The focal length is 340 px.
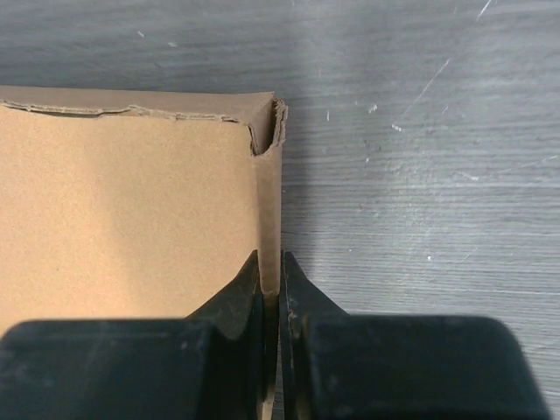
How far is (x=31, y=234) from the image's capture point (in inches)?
7.53

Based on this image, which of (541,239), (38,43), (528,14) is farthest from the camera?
(38,43)

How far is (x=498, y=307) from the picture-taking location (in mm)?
209

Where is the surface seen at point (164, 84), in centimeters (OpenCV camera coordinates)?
(-6.9, -8.1, 21.3)

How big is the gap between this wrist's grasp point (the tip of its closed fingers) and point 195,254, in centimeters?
4.4

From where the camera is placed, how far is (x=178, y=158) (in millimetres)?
155

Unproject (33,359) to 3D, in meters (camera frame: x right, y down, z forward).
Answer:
(-0.023, 0.014, 0.032)

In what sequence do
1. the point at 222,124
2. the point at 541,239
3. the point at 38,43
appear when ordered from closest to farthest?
the point at 222,124
the point at 541,239
the point at 38,43

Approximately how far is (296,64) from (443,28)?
79mm

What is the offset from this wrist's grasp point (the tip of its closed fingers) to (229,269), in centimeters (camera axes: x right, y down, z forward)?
(-2.1, 1.0, 2.4)

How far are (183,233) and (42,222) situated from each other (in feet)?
0.277

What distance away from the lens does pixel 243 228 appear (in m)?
0.161

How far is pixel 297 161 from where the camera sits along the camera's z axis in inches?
8.27

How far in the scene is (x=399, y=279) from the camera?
216 millimetres

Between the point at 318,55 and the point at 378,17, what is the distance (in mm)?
37

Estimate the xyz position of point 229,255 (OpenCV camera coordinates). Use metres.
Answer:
(-0.022, 0.021, 0.169)

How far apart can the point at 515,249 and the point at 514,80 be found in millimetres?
95

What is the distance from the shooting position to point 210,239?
16.7 centimetres

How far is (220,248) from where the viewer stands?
16.8 cm

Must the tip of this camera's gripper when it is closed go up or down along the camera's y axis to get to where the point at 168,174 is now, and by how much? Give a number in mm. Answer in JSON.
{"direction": "up", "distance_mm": 36}

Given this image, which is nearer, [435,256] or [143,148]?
[143,148]

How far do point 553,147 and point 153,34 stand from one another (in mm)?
236

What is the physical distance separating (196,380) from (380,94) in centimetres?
18.9

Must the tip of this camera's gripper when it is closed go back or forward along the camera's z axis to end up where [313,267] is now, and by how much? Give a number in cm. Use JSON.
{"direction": "forward", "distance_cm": 7.5}

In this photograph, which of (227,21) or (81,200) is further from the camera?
(227,21)

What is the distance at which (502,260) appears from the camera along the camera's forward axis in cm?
20.2

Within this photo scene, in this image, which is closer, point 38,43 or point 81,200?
point 81,200
